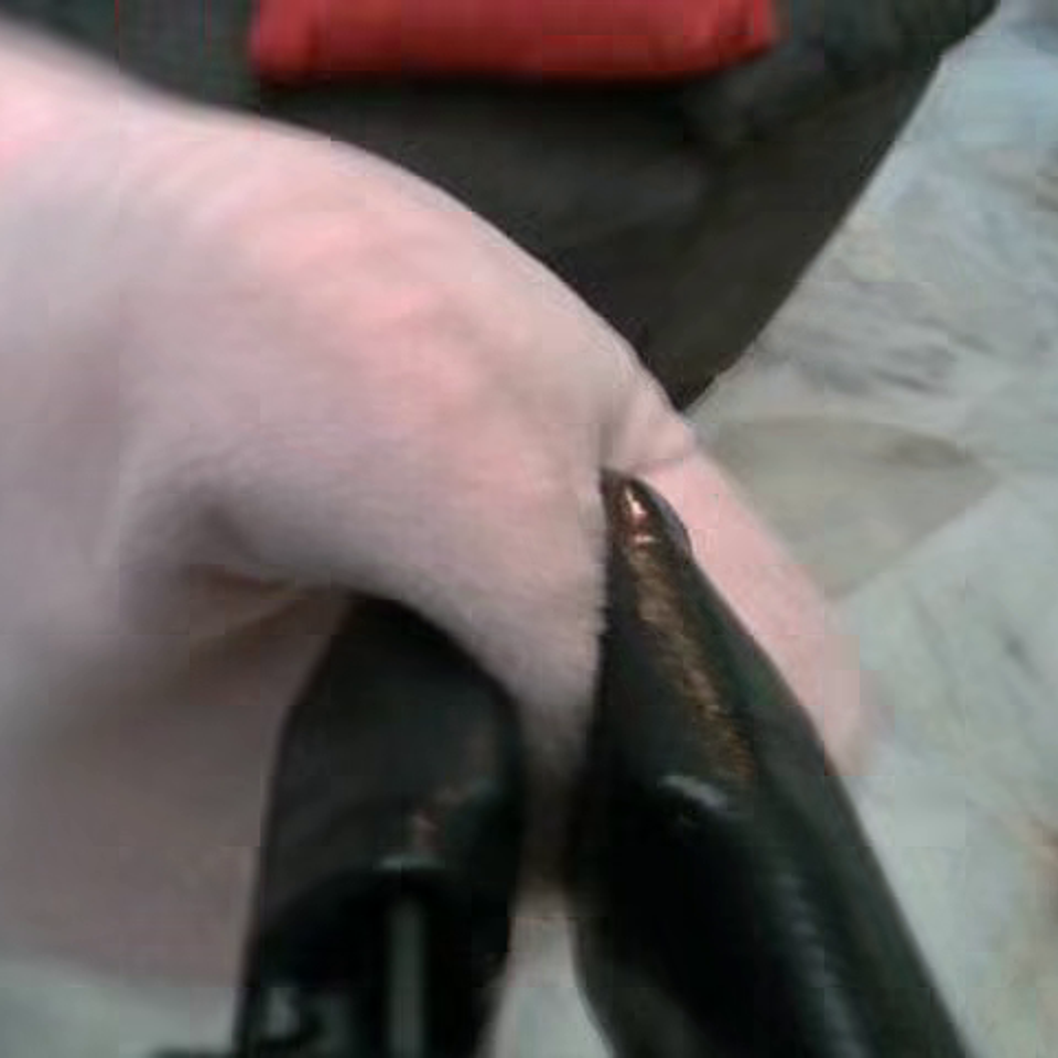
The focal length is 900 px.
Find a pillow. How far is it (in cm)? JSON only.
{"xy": [305, 38], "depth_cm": 64.0}
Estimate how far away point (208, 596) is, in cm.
6.8
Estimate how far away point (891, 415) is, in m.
1.122
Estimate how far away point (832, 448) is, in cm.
108.3
